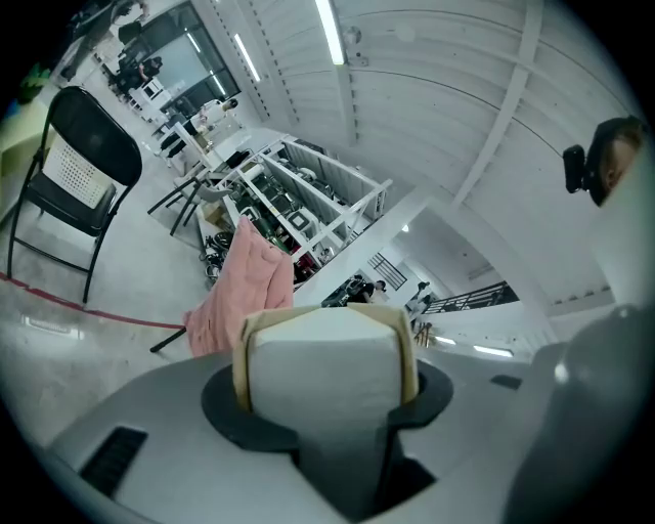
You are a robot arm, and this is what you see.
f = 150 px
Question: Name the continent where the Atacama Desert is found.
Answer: The Atacama Desert is in South America.

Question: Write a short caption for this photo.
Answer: Tilted fisheye view of a busy workshop

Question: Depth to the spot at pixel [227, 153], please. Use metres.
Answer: 3.66

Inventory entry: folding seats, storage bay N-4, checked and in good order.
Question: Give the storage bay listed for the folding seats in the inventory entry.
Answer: The folding seats are listed in storage bay N-4.

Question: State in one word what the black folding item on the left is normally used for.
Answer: Sitting

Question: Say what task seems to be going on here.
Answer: A gripper seems to be holding a pale, blocky object up in a workshop.

